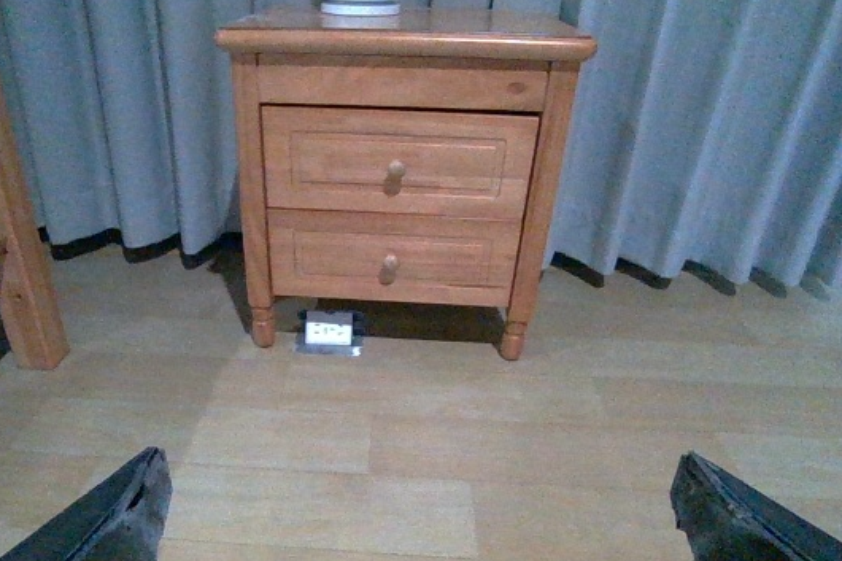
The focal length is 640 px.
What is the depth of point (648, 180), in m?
1.199
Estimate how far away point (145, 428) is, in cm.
90.3
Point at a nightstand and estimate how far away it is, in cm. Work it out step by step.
Pixel: (402, 139)
Edge pixels: (240, 171), (557, 187)
Size in pixels = √((557 - 240)² + (187 - 171)²) = 317 px
Actual size ≈ 44.7 cm
Depth = focal length × actual size / size in pixels = 640 × 44.7 / 317 = 90.2 cm
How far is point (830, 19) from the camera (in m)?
1.007
